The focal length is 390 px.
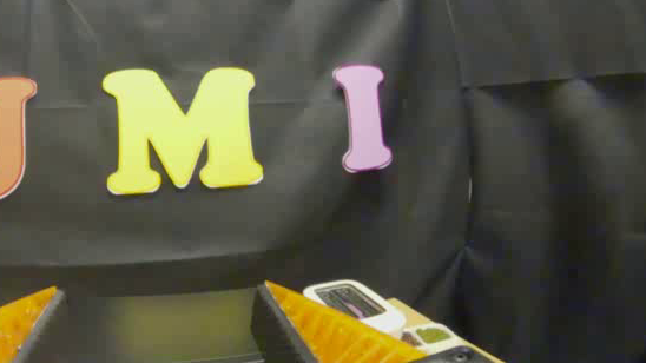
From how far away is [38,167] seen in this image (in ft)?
1.99

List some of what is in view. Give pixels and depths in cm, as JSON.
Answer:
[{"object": "little container", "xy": [433, 335], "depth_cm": 79.6}]

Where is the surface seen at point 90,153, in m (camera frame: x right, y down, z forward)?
(-0.458, -0.061, 0.665)

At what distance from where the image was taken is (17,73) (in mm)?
578

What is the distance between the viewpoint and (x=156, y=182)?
28.86 inches

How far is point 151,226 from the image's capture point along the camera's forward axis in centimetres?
72.5

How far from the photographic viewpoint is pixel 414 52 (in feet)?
3.60

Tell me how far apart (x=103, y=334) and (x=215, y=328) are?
0.15m

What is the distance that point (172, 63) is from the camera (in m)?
0.76

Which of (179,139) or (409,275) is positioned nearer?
(179,139)

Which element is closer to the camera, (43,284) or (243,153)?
(43,284)

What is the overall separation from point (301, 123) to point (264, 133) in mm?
98

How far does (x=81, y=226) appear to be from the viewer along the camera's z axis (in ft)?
2.13

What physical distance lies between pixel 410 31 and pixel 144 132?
0.85 metres

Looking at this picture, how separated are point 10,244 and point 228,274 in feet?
1.55

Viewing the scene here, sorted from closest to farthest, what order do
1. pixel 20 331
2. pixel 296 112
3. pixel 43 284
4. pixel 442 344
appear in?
1. pixel 20 331
2. pixel 43 284
3. pixel 442 344
4. pixel 296 112

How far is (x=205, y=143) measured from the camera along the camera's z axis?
794 mm

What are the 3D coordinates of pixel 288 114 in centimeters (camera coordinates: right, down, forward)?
(-7.8, -17.7, 89.3)
